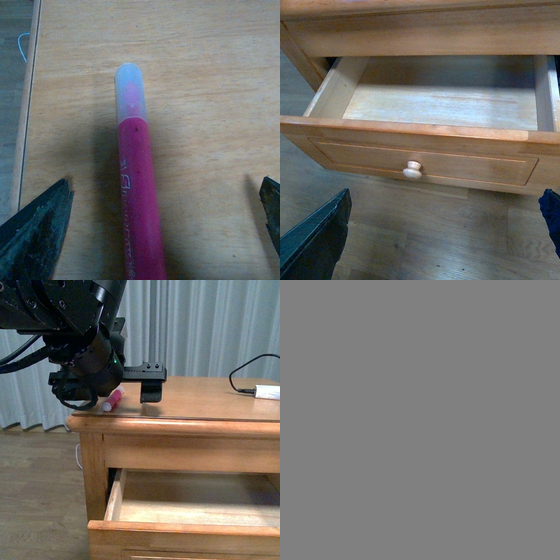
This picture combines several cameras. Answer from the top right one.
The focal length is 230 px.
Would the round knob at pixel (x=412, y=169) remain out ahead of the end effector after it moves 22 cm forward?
no
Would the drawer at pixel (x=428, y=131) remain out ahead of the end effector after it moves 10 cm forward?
yes
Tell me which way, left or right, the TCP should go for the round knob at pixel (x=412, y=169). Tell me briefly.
To reach the round knob at pixel (x=412, y=169), the hand has to go left.
